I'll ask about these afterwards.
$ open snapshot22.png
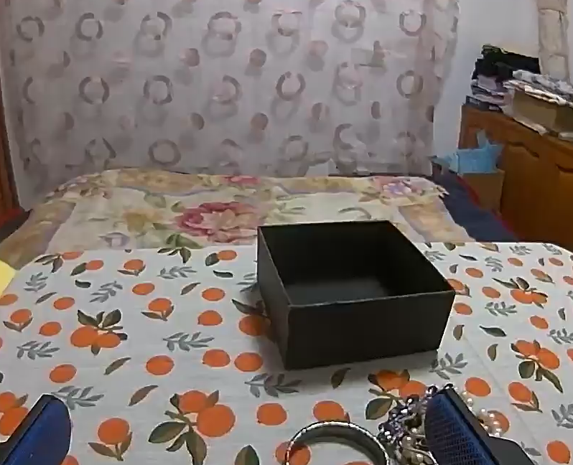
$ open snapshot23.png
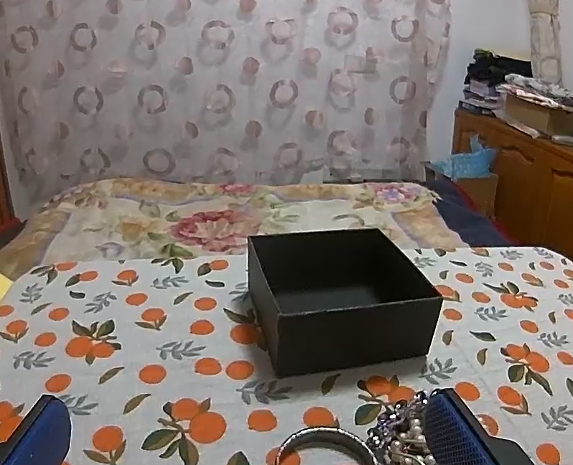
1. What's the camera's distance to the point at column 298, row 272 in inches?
16 inches
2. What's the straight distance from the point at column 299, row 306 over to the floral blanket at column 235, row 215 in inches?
38 inches
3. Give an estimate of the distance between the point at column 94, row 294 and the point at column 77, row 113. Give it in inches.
75 inches
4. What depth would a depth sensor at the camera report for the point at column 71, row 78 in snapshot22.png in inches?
75 inches
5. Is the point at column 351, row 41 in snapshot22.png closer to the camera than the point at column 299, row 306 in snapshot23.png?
no
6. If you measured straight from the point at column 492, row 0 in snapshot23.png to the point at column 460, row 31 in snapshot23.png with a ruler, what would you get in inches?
12 inches
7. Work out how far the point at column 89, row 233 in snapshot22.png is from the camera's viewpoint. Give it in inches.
41 inches
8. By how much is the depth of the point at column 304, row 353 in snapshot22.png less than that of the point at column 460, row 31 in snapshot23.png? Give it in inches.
72 inches
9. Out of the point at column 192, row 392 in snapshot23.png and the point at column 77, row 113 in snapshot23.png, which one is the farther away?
the point at column 77, row 113 in snapshot23.png
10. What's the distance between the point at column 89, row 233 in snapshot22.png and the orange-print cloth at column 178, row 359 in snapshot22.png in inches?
34 inches
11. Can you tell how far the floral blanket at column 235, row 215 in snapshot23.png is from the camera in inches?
53 inches
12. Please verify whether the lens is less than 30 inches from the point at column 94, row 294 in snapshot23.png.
yes
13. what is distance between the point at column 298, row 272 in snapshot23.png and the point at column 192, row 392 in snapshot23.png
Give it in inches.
6 inches
